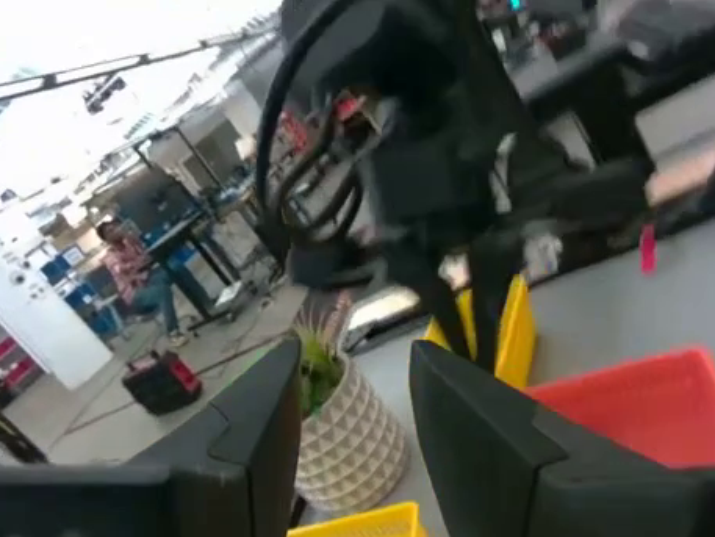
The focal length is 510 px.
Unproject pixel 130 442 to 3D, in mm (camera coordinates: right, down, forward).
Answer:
(-1495, 1144, 3188)

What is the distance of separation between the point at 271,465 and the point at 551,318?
0.587 metres

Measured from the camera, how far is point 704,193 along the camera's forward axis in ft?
1.917

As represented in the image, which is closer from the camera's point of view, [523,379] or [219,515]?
[219,515]

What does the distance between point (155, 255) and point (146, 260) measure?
96mm

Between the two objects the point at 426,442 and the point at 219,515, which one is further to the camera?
the point at 426,442

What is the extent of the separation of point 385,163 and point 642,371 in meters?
0.276

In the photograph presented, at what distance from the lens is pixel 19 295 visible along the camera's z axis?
439.3 centimetres

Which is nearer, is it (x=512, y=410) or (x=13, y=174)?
(x=512, y=410)

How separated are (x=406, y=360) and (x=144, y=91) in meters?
4.691

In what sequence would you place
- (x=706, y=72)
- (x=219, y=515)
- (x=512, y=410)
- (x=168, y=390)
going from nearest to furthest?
(x=219, y=515) → (x=512, y=410) → (x=706, y=72) → (x=168, y=390)

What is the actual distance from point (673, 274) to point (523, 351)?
173mm

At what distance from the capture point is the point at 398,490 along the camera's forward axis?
516 mm

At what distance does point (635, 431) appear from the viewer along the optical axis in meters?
0.408

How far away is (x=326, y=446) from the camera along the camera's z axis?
487 millimetres

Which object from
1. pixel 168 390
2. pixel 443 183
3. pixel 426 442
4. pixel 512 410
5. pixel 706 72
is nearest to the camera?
pixel 512 410

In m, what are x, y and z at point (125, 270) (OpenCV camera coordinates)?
(-1.823, 0.012, 3.825)

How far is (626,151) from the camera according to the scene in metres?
0.959

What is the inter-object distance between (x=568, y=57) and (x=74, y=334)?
194.65 inches

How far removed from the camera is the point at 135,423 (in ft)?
11.118

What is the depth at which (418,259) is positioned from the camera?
0.267 m

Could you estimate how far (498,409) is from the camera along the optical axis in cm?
7.4

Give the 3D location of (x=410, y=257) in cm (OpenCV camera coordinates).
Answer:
(2.7, -0.6, 26.8)
